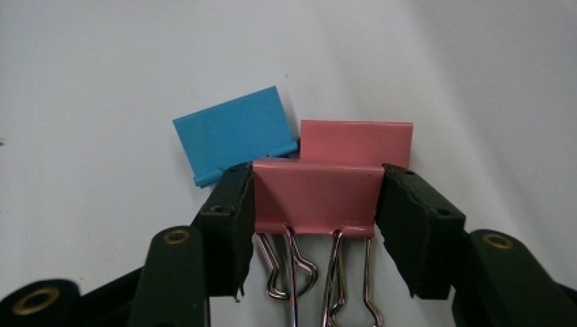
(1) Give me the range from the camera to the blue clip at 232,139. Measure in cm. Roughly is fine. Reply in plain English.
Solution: It's 11 centimeters away.
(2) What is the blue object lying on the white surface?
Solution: A binder clip
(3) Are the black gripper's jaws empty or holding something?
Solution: The jaws are holding something pink.
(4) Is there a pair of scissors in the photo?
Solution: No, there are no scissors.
